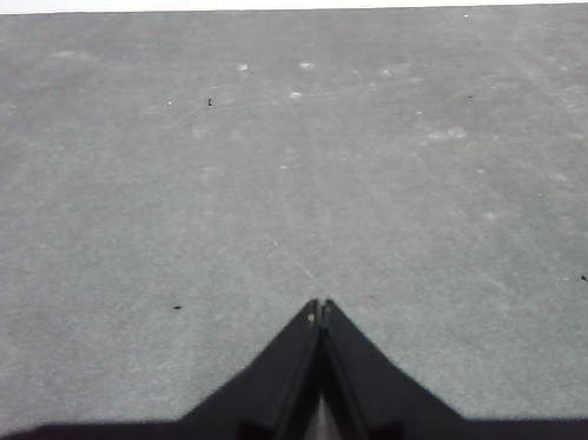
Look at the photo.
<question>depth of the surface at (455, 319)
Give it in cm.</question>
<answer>26.8 centimetres</answer>
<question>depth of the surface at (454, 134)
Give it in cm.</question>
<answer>42.7 centimetres</answer>
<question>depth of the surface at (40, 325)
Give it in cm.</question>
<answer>27.1 centimetres</answer>
